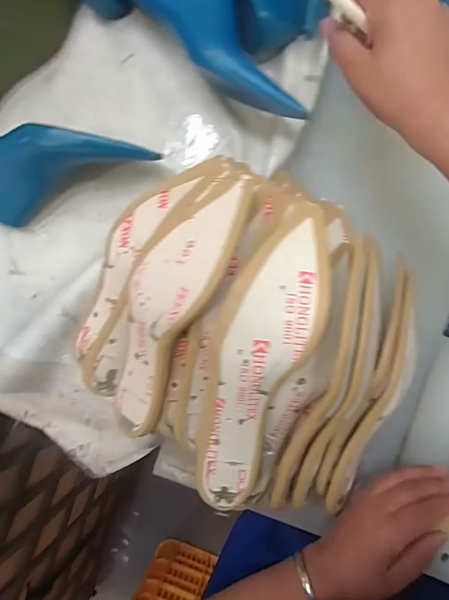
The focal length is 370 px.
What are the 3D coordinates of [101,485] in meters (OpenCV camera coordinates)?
(-0.283, 0.456, 0.966)

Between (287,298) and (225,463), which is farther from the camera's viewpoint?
(225,463)

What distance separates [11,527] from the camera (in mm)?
624

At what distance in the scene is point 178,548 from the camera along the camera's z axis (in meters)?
1.228

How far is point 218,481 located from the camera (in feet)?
1.000

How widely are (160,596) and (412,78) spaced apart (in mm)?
1309

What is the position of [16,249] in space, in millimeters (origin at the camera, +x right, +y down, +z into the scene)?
(-222, -56, 456)

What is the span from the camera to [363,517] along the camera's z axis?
324 mm

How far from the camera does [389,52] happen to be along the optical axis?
0.236m

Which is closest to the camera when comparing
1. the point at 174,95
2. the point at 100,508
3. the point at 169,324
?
the point at 169,324

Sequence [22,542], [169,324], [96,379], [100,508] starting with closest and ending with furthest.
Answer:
[169,324]
[96,379]
[22,542]
[100,508]

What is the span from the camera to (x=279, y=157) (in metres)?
0.384

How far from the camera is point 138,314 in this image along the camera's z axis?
1.034ft

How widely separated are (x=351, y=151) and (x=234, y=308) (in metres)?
0.254

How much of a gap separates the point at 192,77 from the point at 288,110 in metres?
0.159

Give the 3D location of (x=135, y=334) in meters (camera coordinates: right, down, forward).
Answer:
(-0.070, 0.029, 0.329)

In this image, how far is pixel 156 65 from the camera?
442 millimetres

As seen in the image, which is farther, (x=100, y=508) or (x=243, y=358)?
(x=100, y=508)

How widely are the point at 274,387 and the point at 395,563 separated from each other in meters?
0.203

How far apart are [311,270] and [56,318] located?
10.56 inches

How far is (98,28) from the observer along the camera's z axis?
0.453m

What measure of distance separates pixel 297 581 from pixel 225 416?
0.198 m

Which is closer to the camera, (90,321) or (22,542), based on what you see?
(90,321)
